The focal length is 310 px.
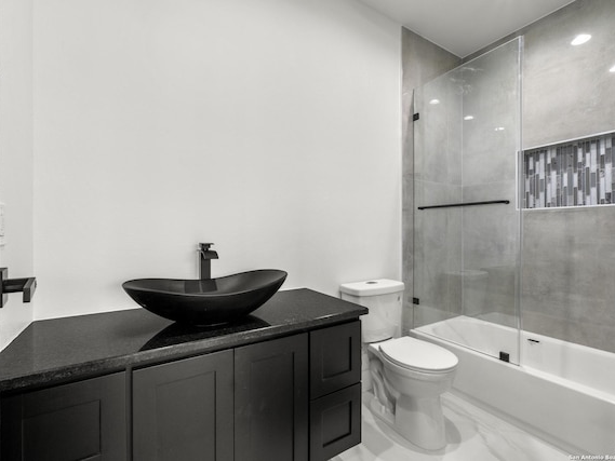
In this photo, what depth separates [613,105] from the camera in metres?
1.89

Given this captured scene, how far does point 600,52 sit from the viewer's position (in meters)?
1.95

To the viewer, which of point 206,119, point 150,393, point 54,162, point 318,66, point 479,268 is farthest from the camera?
point 479,268

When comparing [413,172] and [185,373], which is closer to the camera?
[185,373]

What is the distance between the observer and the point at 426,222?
2.43m

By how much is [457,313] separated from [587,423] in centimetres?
93

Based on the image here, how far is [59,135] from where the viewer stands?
4.24ft

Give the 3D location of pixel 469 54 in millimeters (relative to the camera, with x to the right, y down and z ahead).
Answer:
(1448, -1569, 2727)

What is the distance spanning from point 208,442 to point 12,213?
1.01m

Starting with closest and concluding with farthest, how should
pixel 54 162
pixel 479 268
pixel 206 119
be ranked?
pixel 54 162, pixel 206 119, pixel 479 268

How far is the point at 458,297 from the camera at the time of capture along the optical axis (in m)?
2.41

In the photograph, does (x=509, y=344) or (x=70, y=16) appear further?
(x=509, y=344)

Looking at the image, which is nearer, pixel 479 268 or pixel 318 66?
pixel 318 66

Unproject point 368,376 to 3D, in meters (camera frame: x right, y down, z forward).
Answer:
(0.44, 1.05, 2.21)

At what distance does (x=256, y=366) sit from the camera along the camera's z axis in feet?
3.84

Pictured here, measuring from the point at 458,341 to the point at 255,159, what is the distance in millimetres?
1940

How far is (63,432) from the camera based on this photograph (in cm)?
88

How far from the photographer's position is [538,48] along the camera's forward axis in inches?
89.6

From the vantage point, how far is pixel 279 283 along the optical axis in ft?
4.33

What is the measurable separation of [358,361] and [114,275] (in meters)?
1.17

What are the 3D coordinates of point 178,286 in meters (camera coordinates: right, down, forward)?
(-0.59, 0.26, 1.45)

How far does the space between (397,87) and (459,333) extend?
75.1 inches

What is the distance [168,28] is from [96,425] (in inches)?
64.3
